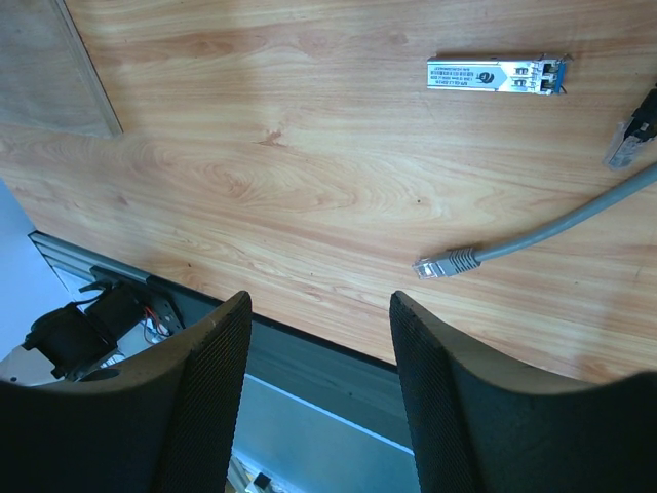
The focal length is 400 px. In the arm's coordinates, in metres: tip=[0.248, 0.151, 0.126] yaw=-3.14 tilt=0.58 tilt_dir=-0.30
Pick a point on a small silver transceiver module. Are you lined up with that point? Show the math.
Small silver transceiver module: pixel (539, 76)
Spot straight below the gripper: (429, 170)
Error right in the picture ≈ 0.041 m
Error up in the picture ≈ 0.061 m
Picture right, in the arm's axes = (cos(yaw), sin(yaw)) = (cos(-3.14), sin(-3.14)) = (-1.000, -0.002)
Picture up, in the arm's axes = (-sin(yaw), cos(yaw)) = (0.002, -1.000)
Move = error right × picture right + error up × picture up = 0.041 × (-1.000, -0.002) + 0.061 × (0.002, -1.000) = (-0.041, -0.061) m
Goal = tip + move = (0.248, 0.151) + (-0.041, -0.061) = (0.207, 0.090) m
Length of the move = √((-0.041)² + (-0.061)²) = 0.073 m
Lined up (within 0.02 m)? 0.073 ≥ 0.02, so no
